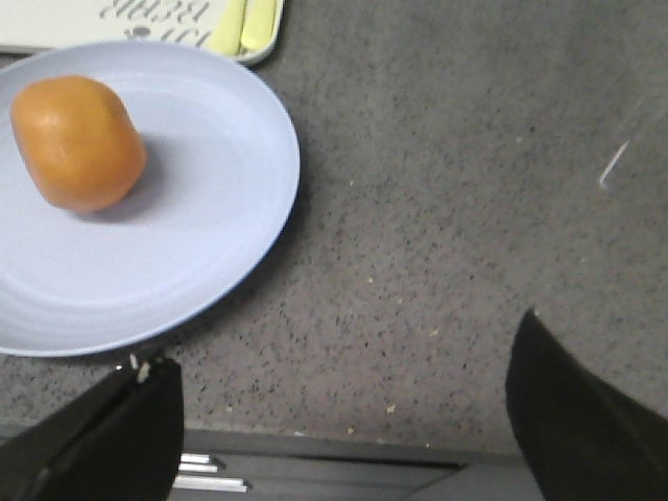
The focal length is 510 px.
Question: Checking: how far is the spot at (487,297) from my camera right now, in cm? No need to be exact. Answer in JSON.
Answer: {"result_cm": 29}

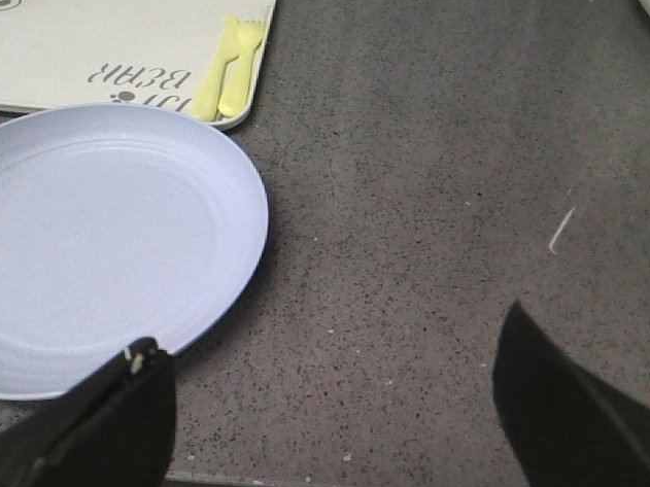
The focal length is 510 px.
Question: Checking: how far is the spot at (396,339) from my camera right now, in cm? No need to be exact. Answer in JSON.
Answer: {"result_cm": 31}

